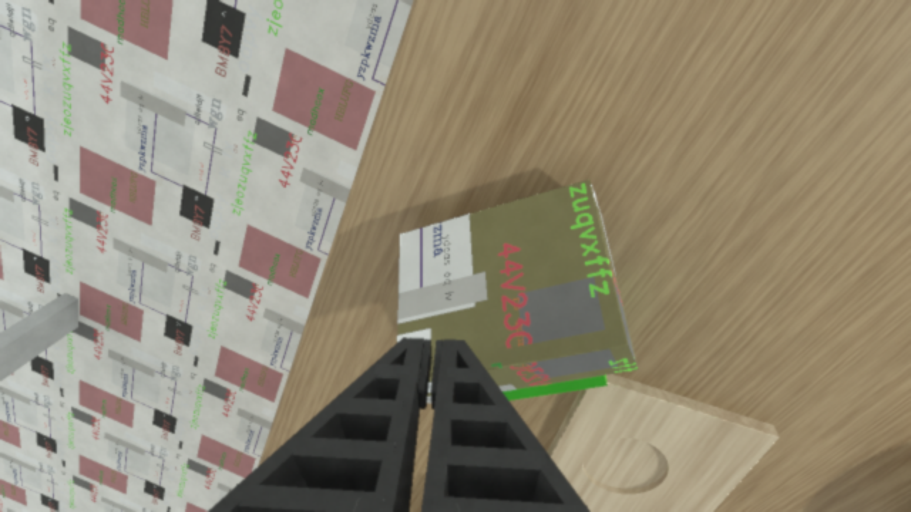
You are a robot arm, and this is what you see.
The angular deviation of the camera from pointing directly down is 31°.
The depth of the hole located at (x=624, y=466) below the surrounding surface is 0.004 m.
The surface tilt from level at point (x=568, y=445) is 0°.
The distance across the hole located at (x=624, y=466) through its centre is 0.049 m.
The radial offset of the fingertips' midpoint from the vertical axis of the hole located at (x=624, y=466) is 0.193 m.
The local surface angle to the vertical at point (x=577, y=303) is 32°.
